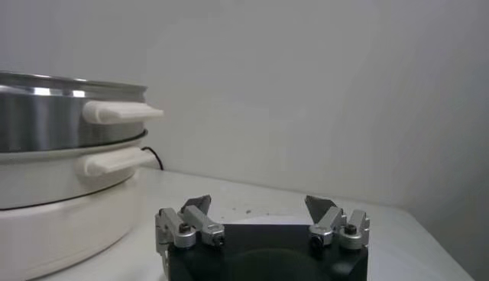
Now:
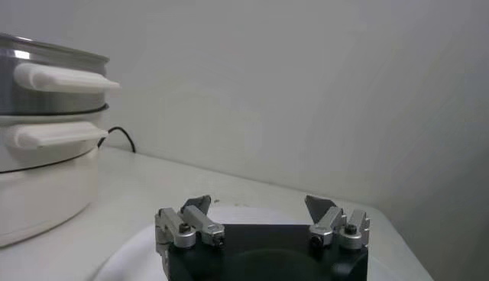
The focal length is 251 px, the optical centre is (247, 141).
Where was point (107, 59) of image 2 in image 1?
[146, 88]
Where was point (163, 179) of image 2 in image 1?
[194, 194]
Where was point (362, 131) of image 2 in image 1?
[382, 135]
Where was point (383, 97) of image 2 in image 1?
[400, 101]
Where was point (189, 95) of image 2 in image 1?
[211, 112]
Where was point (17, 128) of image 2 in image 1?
[85, 158]
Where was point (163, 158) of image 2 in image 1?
[190, 173]
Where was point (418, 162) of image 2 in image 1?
[440, 161]
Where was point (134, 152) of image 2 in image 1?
[162, 169]
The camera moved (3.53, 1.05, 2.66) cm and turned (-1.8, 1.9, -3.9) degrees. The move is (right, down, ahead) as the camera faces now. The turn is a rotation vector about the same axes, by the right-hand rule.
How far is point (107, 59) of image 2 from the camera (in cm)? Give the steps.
Same point in image 1: (146, 88)
Lens distortion: small
With the camera's turn undone = (146, 88) rotated by (1.8, -1.9, 3.9) degrees = (140, 72)
Parallax in x = 140 − 107 = 33 px
Pixels from centre = 140 − 247 = -107 px
Depth = (focal length × move right − pixels from centre × move ahead) ÷ parallax = (251 × 3.53 − (-107) × 2.66) ÷ 33 = (886.03 − (-284.62)) ÷ 33 = 1170.65 ÷ 33 = 35.5 cm
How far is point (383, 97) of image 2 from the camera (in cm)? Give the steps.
Same point in image 1: (400, 101)
Lens distortion: small
With the camera's turn undone = (400, 101) rotated by (1.8, -1.9, 3.9) degrees = (392, 104)
Parallax in x = 392 − 383 = 9 px, too small to triangulate
Depth by eye ≈ 52.1 cm
